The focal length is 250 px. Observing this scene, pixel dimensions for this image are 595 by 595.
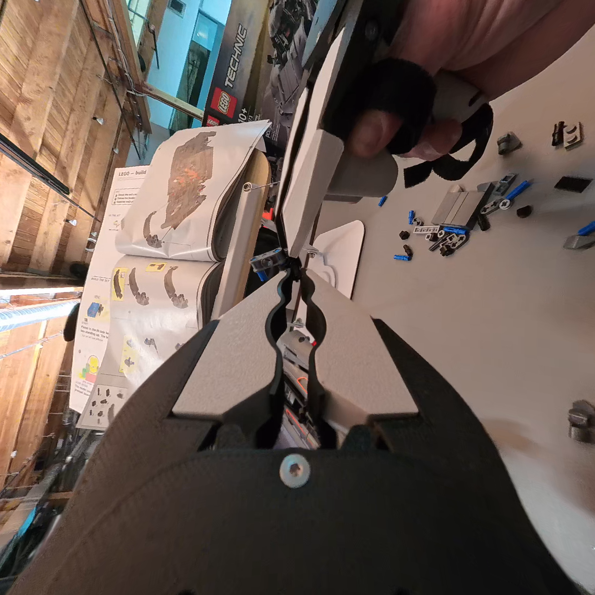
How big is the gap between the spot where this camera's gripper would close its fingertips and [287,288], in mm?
29

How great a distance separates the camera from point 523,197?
0.196 m

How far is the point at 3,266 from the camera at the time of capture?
3391 millimetres

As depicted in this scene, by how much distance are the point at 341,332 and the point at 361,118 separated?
0.329 feet

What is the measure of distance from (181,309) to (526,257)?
0.349 metres

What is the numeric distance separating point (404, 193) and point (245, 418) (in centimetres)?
33.6

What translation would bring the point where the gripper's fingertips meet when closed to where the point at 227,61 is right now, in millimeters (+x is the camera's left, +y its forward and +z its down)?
(124, 292, -404)

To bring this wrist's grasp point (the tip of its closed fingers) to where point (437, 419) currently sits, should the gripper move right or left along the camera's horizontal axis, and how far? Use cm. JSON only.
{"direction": "right", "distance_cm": 3.4}

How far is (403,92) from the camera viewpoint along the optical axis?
0.108 meters

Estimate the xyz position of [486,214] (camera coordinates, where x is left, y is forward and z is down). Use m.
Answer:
(-0.164, 0.217, -0.072)

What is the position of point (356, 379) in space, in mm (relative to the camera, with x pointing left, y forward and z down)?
(-17, 72, 24)

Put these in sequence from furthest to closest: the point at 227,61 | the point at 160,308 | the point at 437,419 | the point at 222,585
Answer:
the point at 227,61 → the point at 160,308 → the point at 437,419 → the point at 222,585

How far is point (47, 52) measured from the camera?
3405 millimetres

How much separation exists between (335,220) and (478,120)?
311 mm

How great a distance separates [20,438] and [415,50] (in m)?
7.727

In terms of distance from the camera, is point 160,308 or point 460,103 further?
point 160,308

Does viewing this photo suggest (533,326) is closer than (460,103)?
No

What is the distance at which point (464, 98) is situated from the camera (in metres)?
0.144

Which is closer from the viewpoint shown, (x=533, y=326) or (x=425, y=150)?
(x=425, y=150)

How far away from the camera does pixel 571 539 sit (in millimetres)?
137

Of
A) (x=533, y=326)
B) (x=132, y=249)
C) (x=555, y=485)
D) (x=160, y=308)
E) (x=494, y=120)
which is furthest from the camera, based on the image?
(x=132, y=249)

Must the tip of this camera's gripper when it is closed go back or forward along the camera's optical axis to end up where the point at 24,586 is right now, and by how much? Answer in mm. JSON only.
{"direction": "back", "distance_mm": 112}

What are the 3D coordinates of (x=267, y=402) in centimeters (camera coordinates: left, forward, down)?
(0.8, 7.0, 2.9)

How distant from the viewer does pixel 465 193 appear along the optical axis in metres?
0.233

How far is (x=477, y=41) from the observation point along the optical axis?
11.3 cm

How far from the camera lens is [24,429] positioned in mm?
4899

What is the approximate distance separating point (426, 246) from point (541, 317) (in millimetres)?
124
